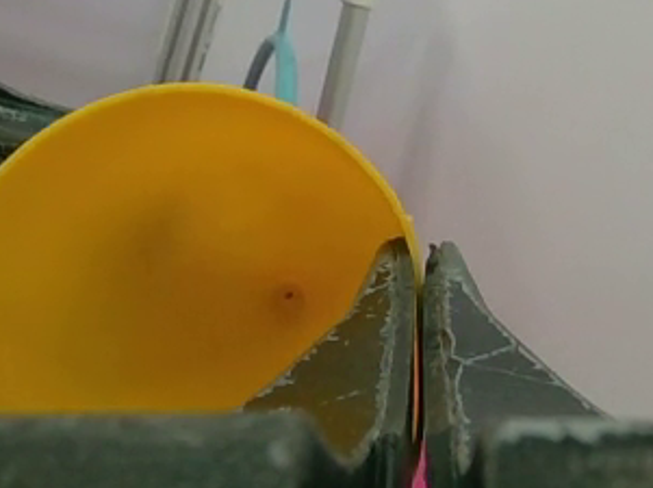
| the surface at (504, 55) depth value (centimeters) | 64.2 |
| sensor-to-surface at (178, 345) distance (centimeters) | 18.1 |
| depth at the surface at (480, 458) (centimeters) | 4.1 |
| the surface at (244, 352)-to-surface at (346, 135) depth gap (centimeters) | 56.3 |
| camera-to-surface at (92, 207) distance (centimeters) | 15.8 |
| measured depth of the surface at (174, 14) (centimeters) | 86.0 |
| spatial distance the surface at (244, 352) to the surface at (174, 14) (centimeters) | 73.1 |
